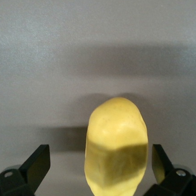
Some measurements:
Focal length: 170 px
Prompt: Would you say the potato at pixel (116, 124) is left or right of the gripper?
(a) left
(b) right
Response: (b) right

